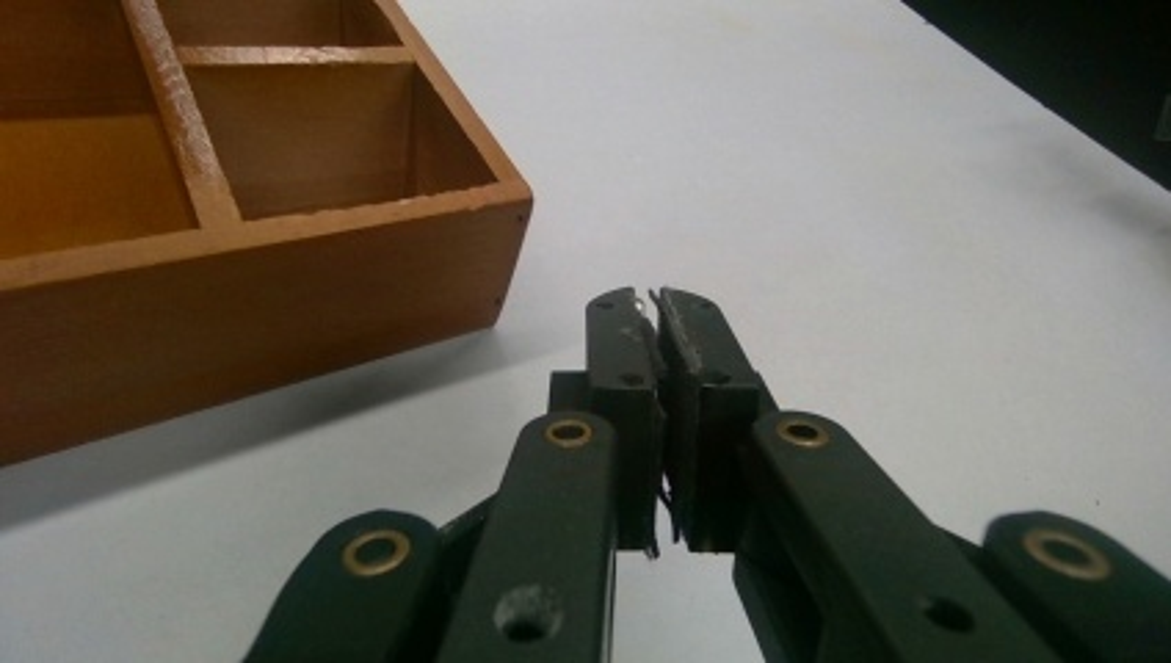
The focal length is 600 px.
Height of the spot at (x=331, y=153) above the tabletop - 0.024 m.
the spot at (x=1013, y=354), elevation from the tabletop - 0.000 m.
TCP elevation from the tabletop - 0.059 m.
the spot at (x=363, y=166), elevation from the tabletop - 0.018 m.
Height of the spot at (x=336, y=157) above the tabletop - 0.022 m.
